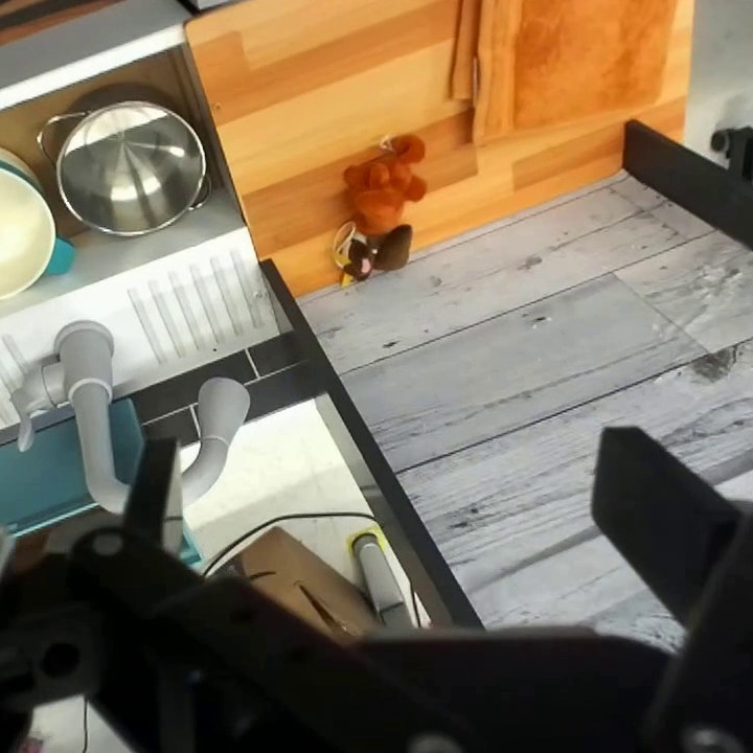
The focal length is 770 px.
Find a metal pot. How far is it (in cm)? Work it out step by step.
Position in the image: (132, 166)
Edge pixels: (58, 189), (203, 149)
Apparent size = sqrt((203 - 58)^2 + (189 - 149)^2) = 150 px
Actual size: about 12.4 cm
Distance from the camera = focal length * actual size / apparent size = 770 * 12.4 / 150 = 63.7 cm
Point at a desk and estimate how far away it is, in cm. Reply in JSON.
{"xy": [310, 104], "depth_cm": 58.0}
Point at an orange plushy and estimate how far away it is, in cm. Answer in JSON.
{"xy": [380, 200], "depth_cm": 61.7}
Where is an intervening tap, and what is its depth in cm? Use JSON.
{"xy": [99, 419], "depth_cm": 57.6}
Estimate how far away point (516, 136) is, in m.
0.630
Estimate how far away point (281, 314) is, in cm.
64.7
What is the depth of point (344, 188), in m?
0.626
